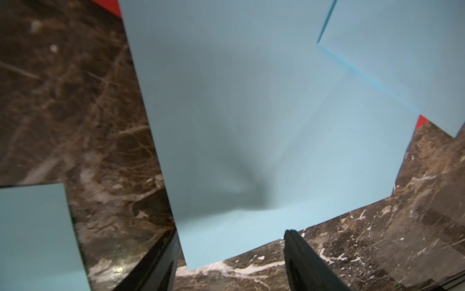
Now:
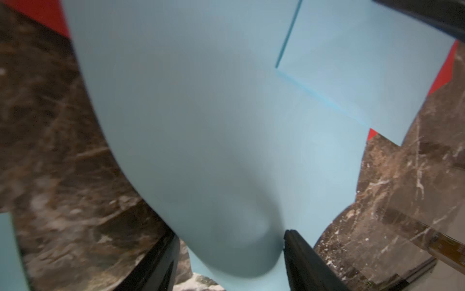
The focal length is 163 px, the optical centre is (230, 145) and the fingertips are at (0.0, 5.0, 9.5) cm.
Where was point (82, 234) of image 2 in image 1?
[122, 208]
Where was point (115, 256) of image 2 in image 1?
[151, 231]
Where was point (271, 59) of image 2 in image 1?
[311, 35]
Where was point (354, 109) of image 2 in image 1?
[405, 93]
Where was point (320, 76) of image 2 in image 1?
[367, 55]
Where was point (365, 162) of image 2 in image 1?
[409, 153]
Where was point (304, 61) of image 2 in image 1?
[350, 37]
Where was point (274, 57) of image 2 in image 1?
[316, 32]
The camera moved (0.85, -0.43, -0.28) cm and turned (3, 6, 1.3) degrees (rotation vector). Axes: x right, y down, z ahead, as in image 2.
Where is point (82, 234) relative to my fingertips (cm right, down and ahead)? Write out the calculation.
In image 1: (122, 208)
Lens distortion: small, but non-square pixels can throw off triangulation
Depth ≈ 7.6 cm
Right of the camera ≈ -6.9 cm
Down from the camera ≈ 3.9 cm
Offset = (right, down, depth) − fingertips = (-6.9, 3.9, 7.6) − (0.0, 5.0, 9.5) = (-6.9, -1.1, -1.9) cm
If I closed now, would that point be between the fingertips? no
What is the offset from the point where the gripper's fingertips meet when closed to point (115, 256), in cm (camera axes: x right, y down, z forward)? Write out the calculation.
In image 1: (151, 231)
Lens distortion: small
Without the rotation = (151, 231) rotated by (-3, -6, -1.3) degrees = (128, 250)
Parallax in x = 128 − 115 = 13 px
Pixels from centre = 128 − 230 = -102 px
Depth = (focal length × move right − pixels from centre × move ahead) / parallax = (163 × 0.85 − (-102) × (-0.28)) / 13 = (138.55 − 28.56) / 13 = 109.99 / 13 = 8.5 cm
Right of the camera ≈ -6.0 cm
Down from the camera ≈ 5.4 cm
Offset = (right, down, depth) − fingertips = (-6.0, 5.4, 8.5) − (0.0, 5.0, 9.5) = (-6.0, 0.4, -1.0) cm
If I closed now, would that point be between the fingertips? no
